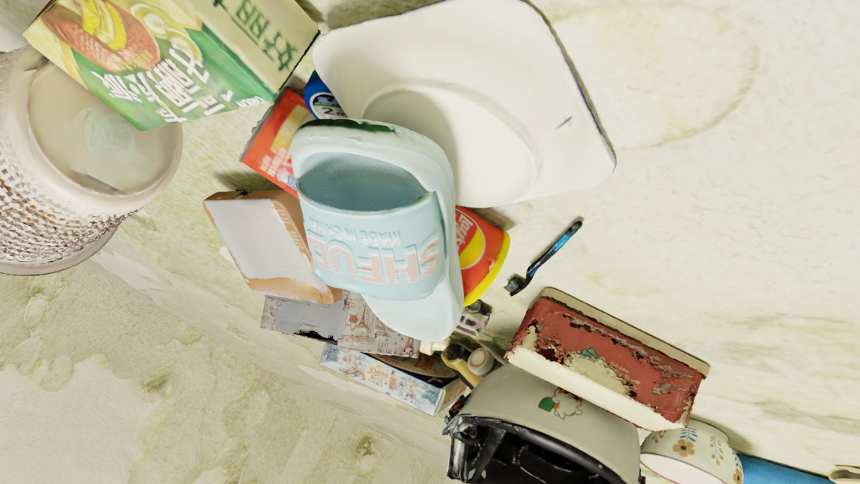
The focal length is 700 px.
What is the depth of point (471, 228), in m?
0.52
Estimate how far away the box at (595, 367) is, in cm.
65.6
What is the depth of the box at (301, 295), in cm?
80.8
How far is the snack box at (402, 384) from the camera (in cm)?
101.2
